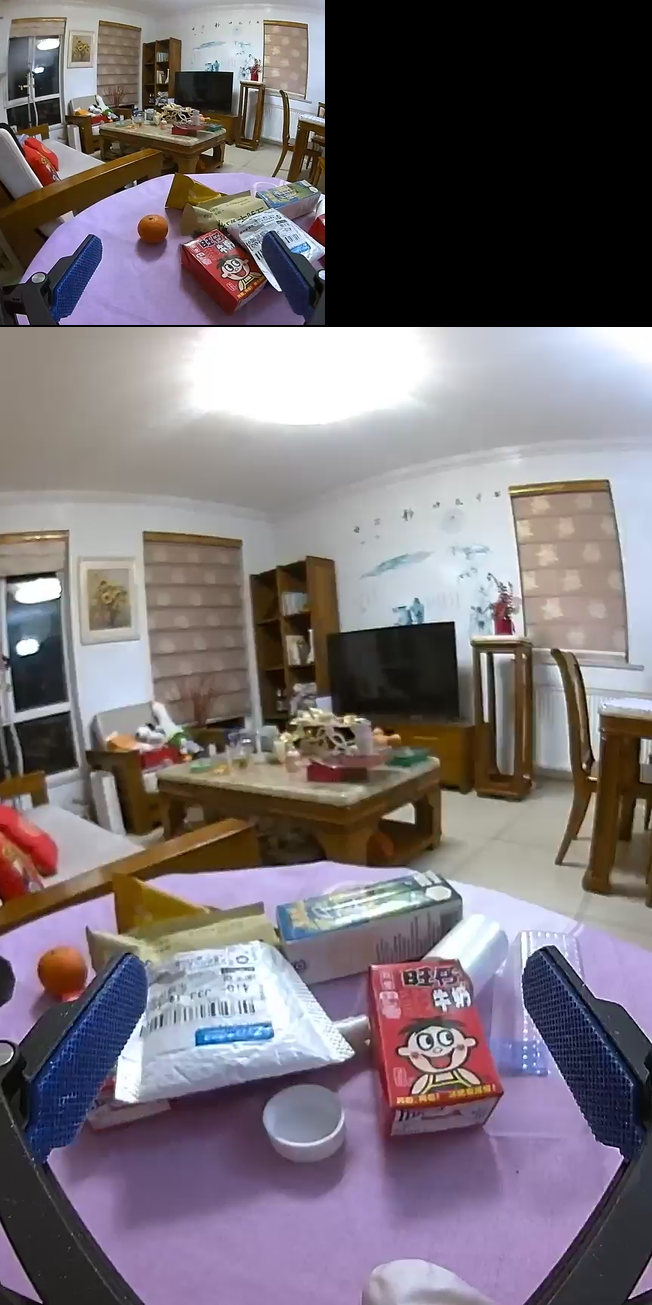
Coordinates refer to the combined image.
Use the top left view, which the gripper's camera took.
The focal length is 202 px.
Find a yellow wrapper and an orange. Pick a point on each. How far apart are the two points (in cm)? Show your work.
Yellow wrapper: pixel (190, 191), depth ≈ 28.8 cm
Orange: pixel (153, 228), depth ≈ 23.9 cm
Difference across the image ≈ 6.3 cm
Depth difference = 28.8 - 23.9 = 4.9 cm
Straight-line distance = sqrt(difference across the image^2 + depth difference^2) = sqrt(6.3^2 + 4.9^2) = 8.0 cm
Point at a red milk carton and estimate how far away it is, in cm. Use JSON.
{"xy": [224, 270], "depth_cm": 17.3}
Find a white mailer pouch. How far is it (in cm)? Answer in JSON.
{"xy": [296, 235], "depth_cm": 18.5}
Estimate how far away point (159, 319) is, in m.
0.15
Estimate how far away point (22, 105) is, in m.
2.18
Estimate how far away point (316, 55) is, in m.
2.23
